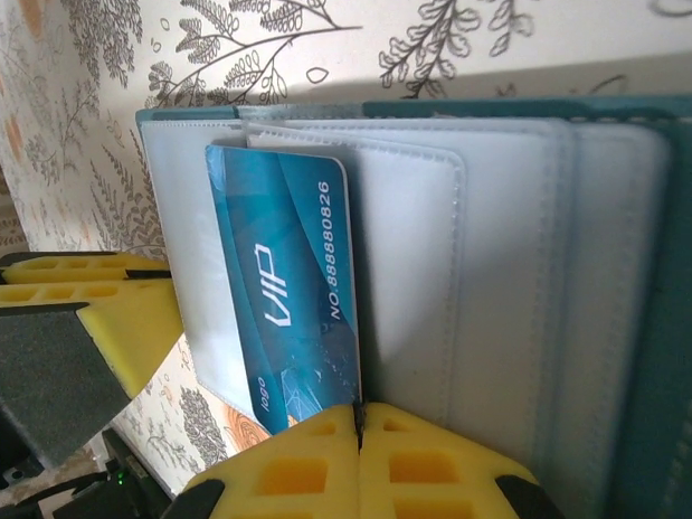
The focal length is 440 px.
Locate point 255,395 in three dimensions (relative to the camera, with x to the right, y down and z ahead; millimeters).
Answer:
(-27, 40, 130)

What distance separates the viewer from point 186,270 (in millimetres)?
141

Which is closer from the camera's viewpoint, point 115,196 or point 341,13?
point 341,13

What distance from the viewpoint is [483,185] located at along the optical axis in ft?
0.210

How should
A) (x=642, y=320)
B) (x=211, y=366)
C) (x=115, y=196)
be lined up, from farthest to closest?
1. (x=115, y=196)
2. (x=211, y=366)
3. (x=642, y=320)

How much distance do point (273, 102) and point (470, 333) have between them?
0.226 ft

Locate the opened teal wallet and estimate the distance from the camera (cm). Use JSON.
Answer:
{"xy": [663, 384], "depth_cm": 5.5}

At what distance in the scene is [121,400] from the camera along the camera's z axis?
142mm

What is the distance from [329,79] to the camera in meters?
0.087

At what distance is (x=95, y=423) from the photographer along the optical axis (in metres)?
0.141

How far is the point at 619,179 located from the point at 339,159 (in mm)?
45

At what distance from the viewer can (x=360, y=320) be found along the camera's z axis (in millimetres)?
90

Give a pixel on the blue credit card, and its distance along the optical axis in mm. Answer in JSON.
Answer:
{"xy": [283, 294], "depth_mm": 100}

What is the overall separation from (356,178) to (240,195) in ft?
0.110

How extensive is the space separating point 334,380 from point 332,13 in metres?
0.074

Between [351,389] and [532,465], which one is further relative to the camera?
[351,389]

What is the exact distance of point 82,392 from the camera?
0.448 feet

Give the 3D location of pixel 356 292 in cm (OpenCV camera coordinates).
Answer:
(0.2, 0.7, 8.8)

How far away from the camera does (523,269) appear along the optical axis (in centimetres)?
6.4
